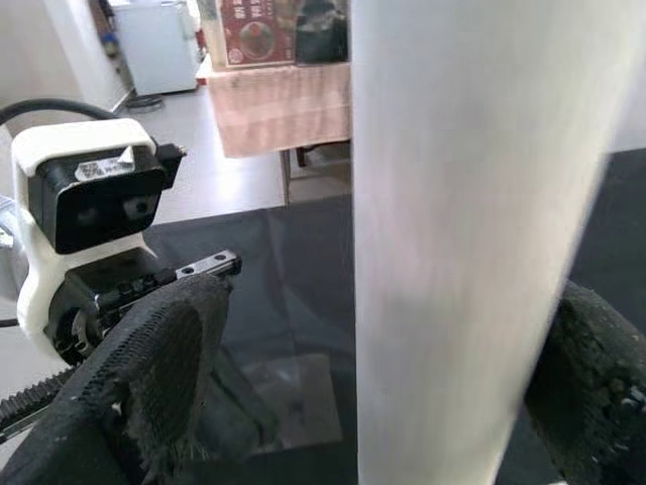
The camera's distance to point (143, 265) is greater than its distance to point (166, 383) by 12.4 centimetres.
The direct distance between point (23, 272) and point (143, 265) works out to 4.8 centimetres.
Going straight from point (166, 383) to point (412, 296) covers 4.3 centimetres.
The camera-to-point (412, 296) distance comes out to 6.3 centimetres.
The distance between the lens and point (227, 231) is 45.1 centimetres.
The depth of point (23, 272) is 17.5 centimetres.
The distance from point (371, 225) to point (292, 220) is 40.3 centimetres.
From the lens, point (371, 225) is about 6.2 centimetres away.
